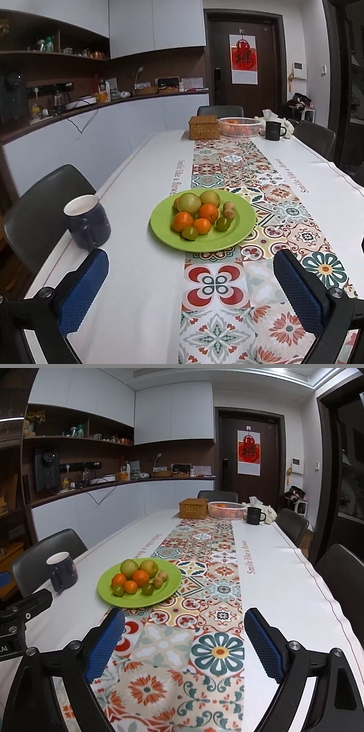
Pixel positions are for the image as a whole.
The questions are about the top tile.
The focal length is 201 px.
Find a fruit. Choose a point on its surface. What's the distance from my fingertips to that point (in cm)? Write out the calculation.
Where the fingertips would meet: at (190, 246), depth: about 13.1 cm
Fruit: at (200, 214), depth: about 40.3 cm
Ahead = object depth - fingertip depth = 40.3 - 13.1 = 27.2 cm
Right of the fingertips: about 1.9 cm
Down from the fingertips: about 0.9 cm
Straight-line distance = sqrt(ahead^2 + right^2 + down^2) = sqrt(27.2^2 + 1.9^2 + 0.9^2) = 27.3 cm
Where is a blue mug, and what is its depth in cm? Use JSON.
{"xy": [88, 222], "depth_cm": 33.9}
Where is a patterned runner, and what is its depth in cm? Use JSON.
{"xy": [219, 324], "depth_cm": 22.8}
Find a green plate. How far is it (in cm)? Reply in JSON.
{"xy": [225, 242], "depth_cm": 34.5}
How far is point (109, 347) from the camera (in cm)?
19.4
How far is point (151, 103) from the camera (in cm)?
192.3
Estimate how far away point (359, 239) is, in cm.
31.8
